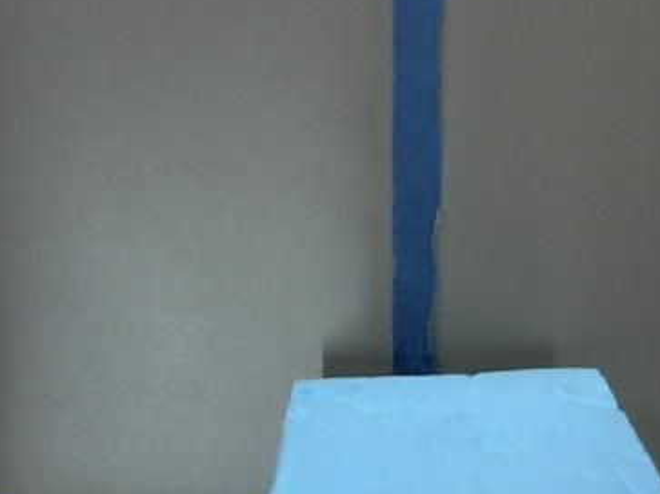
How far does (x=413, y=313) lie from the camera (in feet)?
0.573

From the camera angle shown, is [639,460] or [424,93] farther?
[424,93]

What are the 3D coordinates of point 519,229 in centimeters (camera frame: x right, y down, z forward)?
(3.8, -0.4, 16.9)

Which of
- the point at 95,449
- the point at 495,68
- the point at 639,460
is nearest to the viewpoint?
the point at 639,460

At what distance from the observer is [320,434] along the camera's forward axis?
0.142 metres

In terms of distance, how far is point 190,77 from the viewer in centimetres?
17.3

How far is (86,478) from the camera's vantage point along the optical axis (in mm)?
192

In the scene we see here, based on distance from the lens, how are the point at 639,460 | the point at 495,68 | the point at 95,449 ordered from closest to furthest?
the point at 639,460, the point at 495,68, the point at 95,449

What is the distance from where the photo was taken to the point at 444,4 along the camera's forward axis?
16.3 centimetres

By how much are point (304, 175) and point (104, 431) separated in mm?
73

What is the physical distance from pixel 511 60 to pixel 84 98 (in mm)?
86

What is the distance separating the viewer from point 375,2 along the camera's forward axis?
165mm

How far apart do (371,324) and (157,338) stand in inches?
1.83

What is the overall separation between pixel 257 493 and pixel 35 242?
72 mm

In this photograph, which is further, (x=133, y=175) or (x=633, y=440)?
(x=133, y=175)

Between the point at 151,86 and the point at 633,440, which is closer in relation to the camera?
the point at 633,440

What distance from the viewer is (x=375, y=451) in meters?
0.135

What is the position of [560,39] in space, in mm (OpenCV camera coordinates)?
(44, -40, 161)

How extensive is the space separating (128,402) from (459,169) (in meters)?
0.088

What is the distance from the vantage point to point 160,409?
0.613ft

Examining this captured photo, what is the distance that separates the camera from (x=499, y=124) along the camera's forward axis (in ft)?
0.544

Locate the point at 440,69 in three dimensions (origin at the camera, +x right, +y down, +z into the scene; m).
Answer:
(0.022, -0.035, 0.166)

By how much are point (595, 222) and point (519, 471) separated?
0.062m
